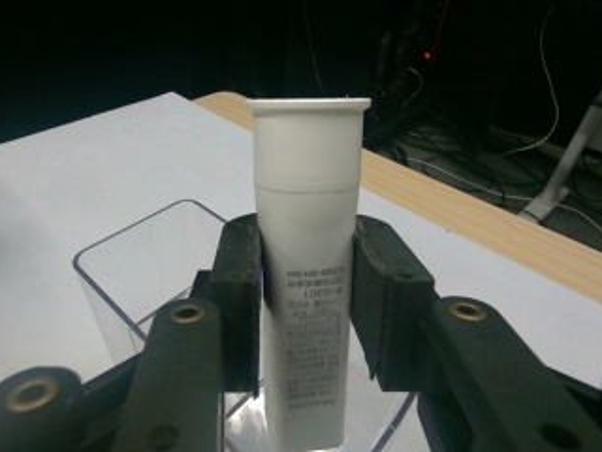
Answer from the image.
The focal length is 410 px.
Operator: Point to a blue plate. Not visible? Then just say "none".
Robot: none
